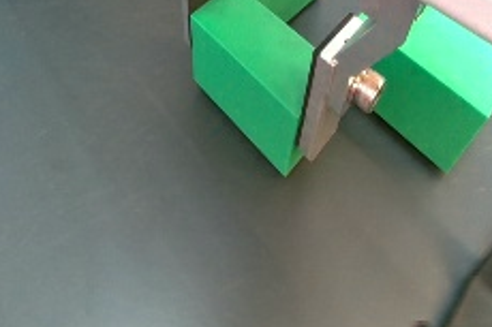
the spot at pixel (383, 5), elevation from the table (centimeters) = 6.9
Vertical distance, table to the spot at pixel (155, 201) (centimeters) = 0.0
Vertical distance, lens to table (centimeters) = 12.7
